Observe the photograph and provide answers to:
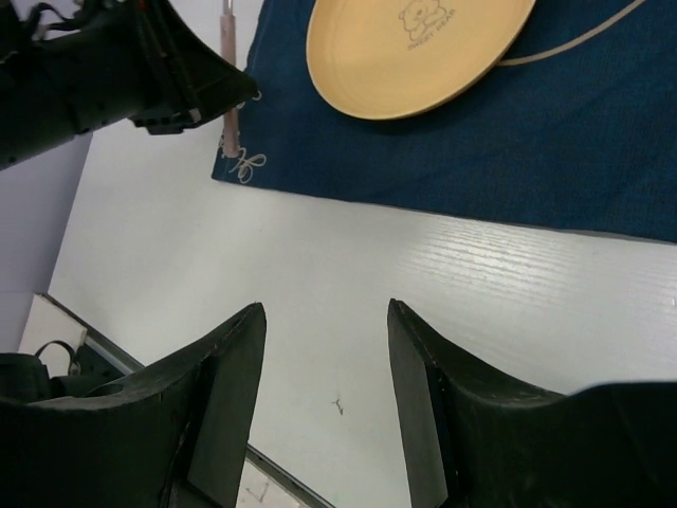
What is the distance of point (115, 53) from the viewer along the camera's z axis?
26.7cm

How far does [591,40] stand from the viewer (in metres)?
0.27

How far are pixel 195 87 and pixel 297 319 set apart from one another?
0.20m

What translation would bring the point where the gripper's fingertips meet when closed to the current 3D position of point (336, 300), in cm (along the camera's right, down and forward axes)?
(0.2, 1.6, 19.8)

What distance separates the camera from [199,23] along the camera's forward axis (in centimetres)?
54.2

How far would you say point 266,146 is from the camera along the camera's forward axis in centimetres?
42.4

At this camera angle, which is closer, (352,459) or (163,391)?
(163,391)

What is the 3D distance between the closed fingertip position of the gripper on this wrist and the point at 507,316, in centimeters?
16.7

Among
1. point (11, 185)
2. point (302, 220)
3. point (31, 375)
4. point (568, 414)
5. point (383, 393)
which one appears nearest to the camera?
point (568, 414)

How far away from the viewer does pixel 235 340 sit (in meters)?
0.11

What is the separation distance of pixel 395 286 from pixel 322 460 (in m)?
0.15

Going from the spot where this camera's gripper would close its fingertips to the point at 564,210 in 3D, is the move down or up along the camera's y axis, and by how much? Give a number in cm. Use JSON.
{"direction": "up", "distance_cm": 4.9}

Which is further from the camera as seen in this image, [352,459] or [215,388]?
[352,459]

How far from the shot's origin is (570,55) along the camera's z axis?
0.27 m

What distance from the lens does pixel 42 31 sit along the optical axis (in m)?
0.23

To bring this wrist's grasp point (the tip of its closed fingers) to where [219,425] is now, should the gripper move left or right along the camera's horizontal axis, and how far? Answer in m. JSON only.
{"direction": "left", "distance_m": 0.021}

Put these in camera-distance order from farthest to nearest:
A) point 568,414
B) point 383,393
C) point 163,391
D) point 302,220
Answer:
point 302,220 → point 383,393 → point 163,391 → point 568,414

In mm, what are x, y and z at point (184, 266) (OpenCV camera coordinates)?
(-176, 10, 470)

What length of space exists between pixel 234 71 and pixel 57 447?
356 millimetres

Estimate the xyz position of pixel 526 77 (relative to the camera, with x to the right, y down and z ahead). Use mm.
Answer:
(129, -125, 288)

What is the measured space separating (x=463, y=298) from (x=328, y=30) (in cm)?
27.6

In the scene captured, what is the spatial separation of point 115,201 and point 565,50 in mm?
561

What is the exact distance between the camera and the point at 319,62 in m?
0.38

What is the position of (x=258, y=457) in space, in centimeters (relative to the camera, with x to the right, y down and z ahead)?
(-7.2, 17.7, 36.7)

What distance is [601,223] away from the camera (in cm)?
24.7

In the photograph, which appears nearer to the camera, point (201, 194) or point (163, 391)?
point (163, 391)

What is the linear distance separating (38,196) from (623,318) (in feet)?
2.51
